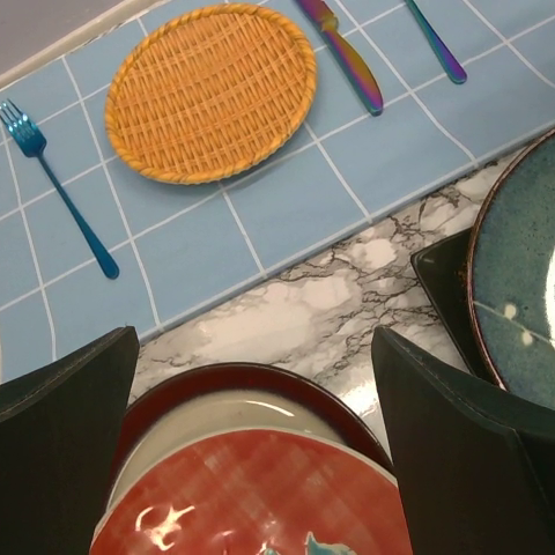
Q: If you stood opposite the camera facing the lens, which side is the dark square plate at column 443, row 266 on, left or right?
A: Left
Q: If the dark square plate at column 443, row 266 were slid straight up to the top edge of the photo, would it still be in the left half?
A: No
